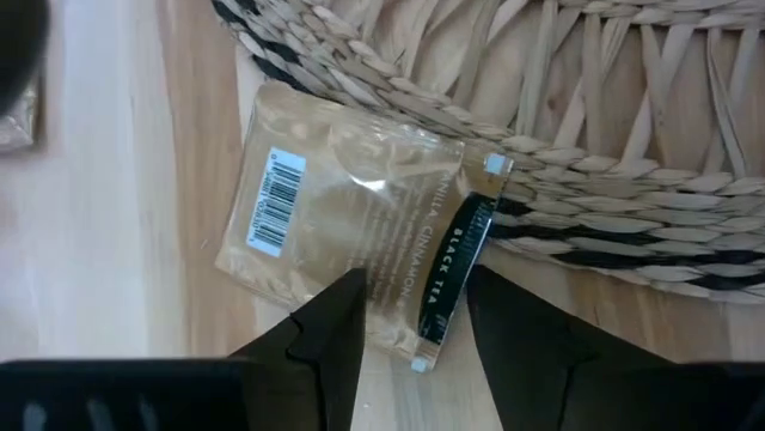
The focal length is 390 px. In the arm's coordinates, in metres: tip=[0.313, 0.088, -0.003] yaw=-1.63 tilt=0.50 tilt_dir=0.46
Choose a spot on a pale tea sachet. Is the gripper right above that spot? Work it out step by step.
Pale tea sachet: pixel (357, 228)
Where the gripper would land: (420, 286)
Error right in the picture: about -0.016 m
Error up in the picture: about 0.016 m
Picture right, in the arm's axes = (cos(yaw), sin(yaw)) = (cos(-1.63), sin(-1.63)) = (-0.059, -0.998)
Picture up, in the arm's axes = (-sin(yaw), cos(yaw)) = (0.998, -0.059)
Move = error right * picture right + error up * picture up = -0.016 * (-0.059, -0.998) + 0.016 * (0.998, -0.059) = (0.017, 0.015) m
New position = tip + move = (0.313, 0.088) + (0.017, 0.015) = (0.330, 0.103) m
Length of the move = sqrt(0.017^2 + 0.015^2) = 0.023 m
Lined up (within 0.02 m)? 0.023 >= 0.02, so no
